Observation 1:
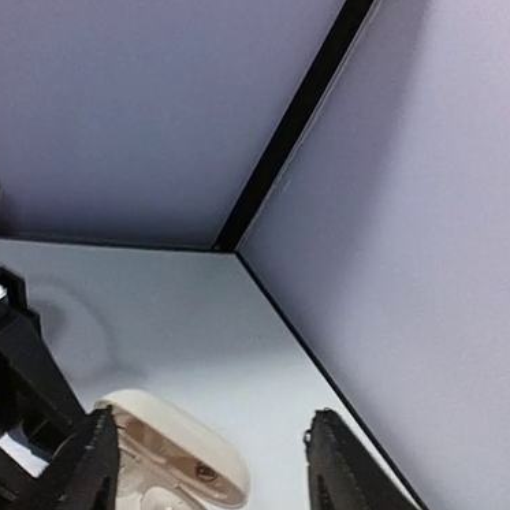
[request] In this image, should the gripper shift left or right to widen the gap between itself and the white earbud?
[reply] Right
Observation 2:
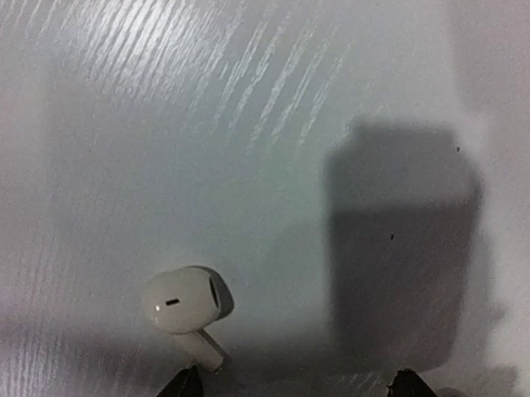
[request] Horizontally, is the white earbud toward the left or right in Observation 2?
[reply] Left
